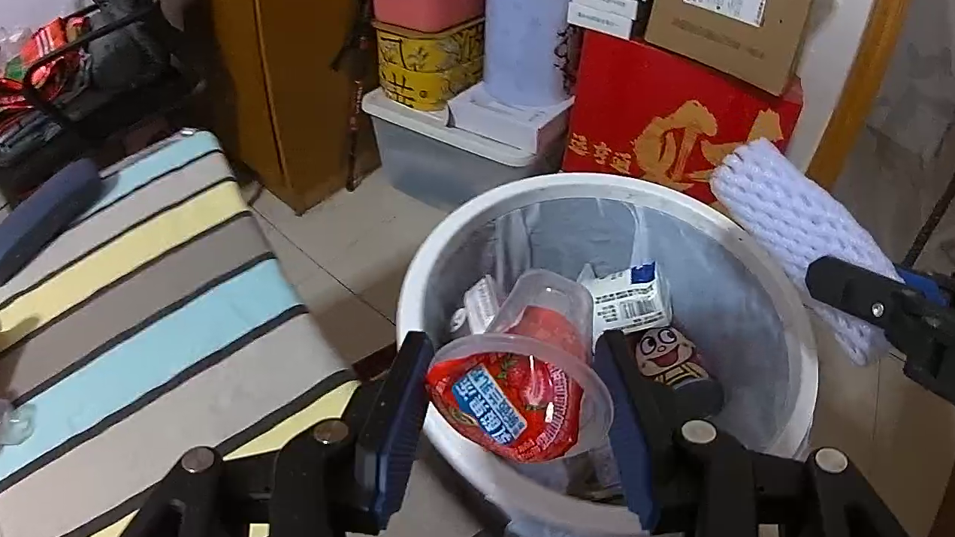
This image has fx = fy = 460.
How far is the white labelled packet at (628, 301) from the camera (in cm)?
31.7
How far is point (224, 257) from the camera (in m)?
0.251
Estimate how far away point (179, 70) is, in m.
0.688
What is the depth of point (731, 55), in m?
0.603
